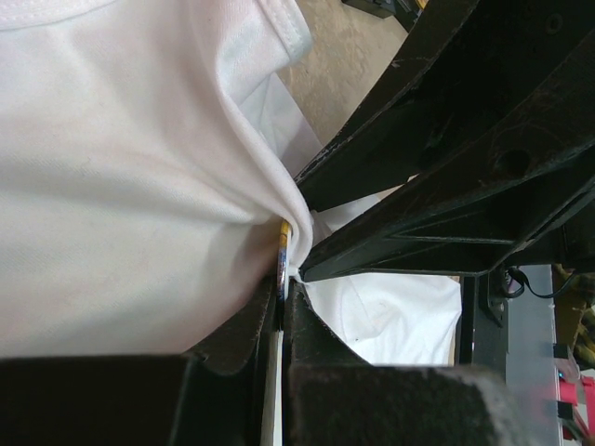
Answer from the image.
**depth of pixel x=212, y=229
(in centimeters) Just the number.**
12.2

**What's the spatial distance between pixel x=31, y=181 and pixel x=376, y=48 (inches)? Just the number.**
9.7

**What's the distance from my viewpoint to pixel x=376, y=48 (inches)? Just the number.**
10.5

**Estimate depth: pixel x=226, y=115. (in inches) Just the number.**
4.2

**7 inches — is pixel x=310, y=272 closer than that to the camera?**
Yep.

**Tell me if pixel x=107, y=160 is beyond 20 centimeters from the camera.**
Nope.

